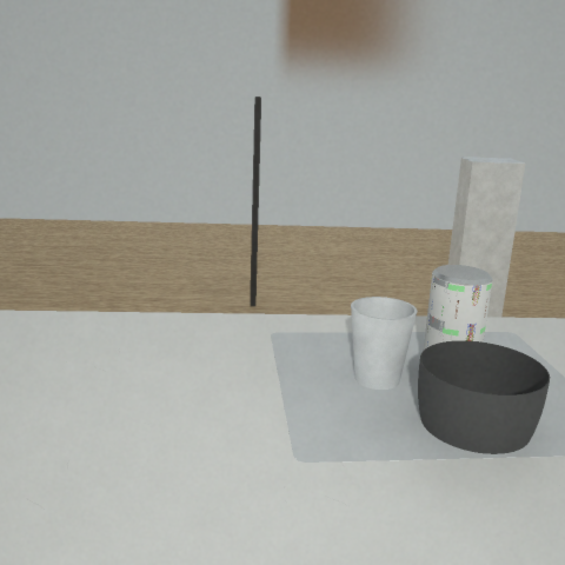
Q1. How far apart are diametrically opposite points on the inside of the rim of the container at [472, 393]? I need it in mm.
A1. 119mm

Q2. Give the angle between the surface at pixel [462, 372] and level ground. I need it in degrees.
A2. 84°

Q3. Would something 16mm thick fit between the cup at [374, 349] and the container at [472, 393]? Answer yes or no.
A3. yes

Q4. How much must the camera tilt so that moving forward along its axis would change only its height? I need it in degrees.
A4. 72°

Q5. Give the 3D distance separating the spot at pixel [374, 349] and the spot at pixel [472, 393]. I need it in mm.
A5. 137mm

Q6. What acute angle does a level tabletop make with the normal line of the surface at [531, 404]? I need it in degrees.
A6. 2°

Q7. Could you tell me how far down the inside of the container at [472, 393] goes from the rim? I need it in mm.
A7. 58mm

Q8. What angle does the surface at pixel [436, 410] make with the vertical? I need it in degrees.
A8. 6°

